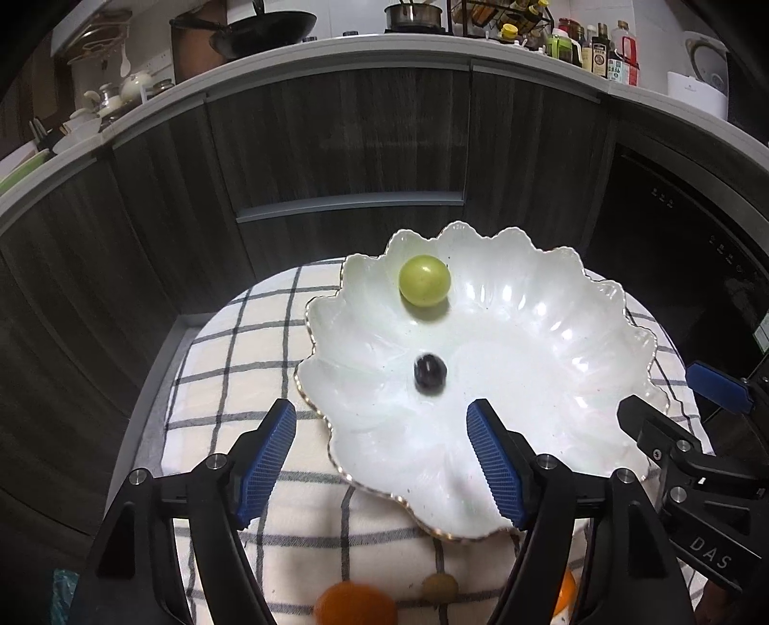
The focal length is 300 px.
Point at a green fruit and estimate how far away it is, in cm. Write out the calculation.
Position in the image: (423, 279)
Endpoints: (398, 281), (450, 281)
Size in pixels = 450 − 398 = 52 px
True size ≈ 4.7 cm
Distance from the camera = focal length × true size / size in pixels = 300 × 4.7 / 52 = 27.1 cm
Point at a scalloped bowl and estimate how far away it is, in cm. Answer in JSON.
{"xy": [540, 339], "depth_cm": 26.1}
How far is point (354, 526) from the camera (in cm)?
16.5
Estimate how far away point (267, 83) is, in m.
0.437
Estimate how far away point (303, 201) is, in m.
0.667
